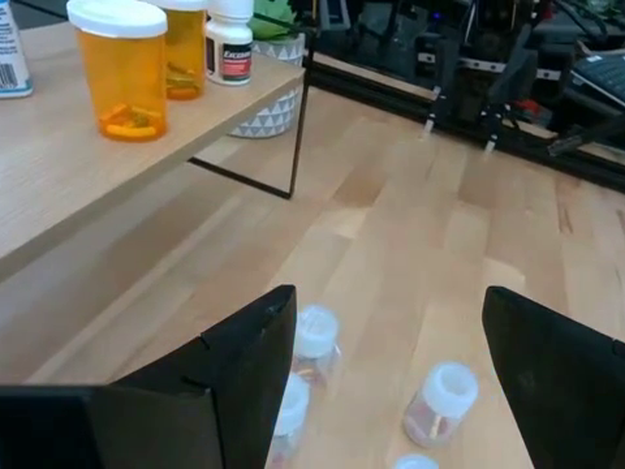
* **the white cap seen at (115, 25) observed depth:** 7.9 inches
* **the small white-capped bottle seen at (447, 395) est. width:** 1.2 inches
